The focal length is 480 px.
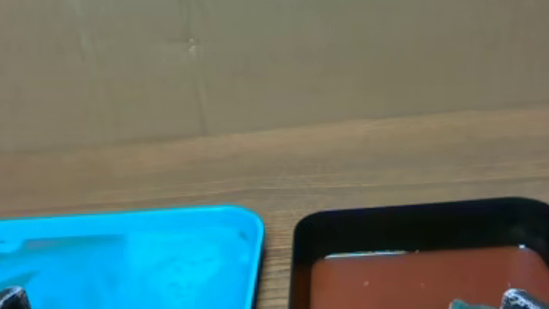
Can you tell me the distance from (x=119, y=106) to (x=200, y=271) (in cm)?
34.2

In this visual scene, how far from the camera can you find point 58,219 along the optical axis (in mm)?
484

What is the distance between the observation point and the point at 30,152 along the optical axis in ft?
2.280

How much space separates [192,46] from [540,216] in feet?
1.427

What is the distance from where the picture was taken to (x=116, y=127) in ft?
2.209

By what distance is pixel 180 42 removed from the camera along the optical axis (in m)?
0.611

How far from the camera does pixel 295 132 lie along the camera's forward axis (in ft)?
2.039

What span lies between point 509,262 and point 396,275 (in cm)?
8.2

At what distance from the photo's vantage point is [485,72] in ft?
1.924

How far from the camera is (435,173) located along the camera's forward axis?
489mm

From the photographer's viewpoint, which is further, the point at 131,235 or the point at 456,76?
the point at 456,76

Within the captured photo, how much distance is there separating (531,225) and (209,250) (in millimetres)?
256

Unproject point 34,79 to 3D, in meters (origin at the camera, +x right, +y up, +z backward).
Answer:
(-0.333, 0.104, -0.656)

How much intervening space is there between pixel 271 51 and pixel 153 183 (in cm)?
21.7

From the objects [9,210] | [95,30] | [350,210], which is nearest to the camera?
[350,210]

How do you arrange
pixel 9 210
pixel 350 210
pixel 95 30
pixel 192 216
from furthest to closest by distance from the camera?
pixel 95 30 > pixel 9 210 > pixel 192 216 > pixel 350 210

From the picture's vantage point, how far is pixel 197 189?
0.530 m

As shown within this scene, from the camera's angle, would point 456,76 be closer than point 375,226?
No

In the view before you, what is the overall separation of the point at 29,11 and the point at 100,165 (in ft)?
0.734

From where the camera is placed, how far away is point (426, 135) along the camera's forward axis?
22.25 inches

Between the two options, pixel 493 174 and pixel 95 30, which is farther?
pixel 95 30

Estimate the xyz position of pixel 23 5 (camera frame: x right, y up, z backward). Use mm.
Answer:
(-328, 195, -610)

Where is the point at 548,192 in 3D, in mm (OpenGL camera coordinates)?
(243, -34, -435)
